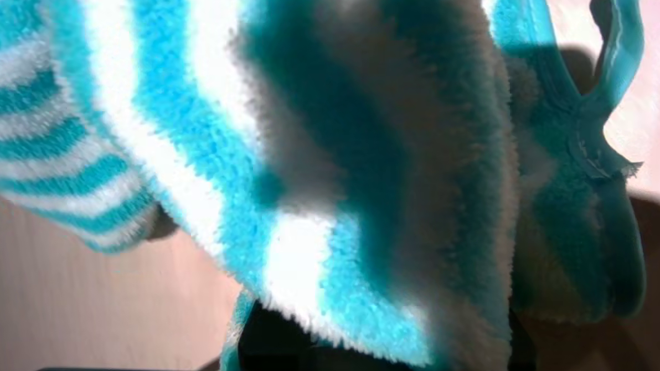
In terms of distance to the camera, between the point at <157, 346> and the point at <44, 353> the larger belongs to the point at <44, 353>.
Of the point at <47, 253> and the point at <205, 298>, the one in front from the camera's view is the point at <205, 298>.
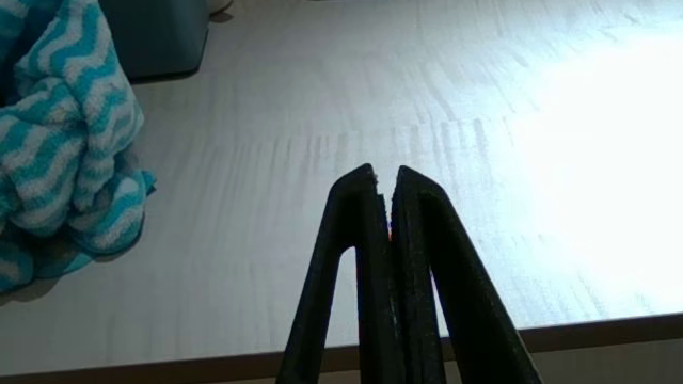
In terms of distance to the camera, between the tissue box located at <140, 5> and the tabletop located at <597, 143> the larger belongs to the tissue box.
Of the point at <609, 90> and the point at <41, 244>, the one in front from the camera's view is the point at <41, 244>.
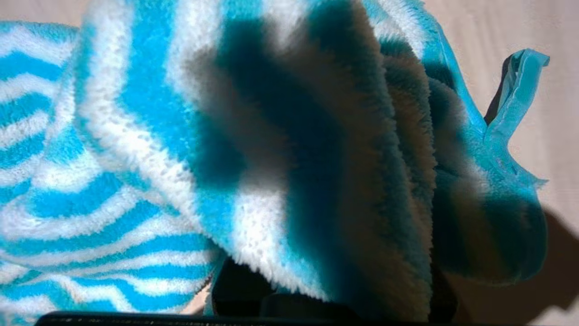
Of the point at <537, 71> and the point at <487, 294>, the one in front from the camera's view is the point at <537, 71>.
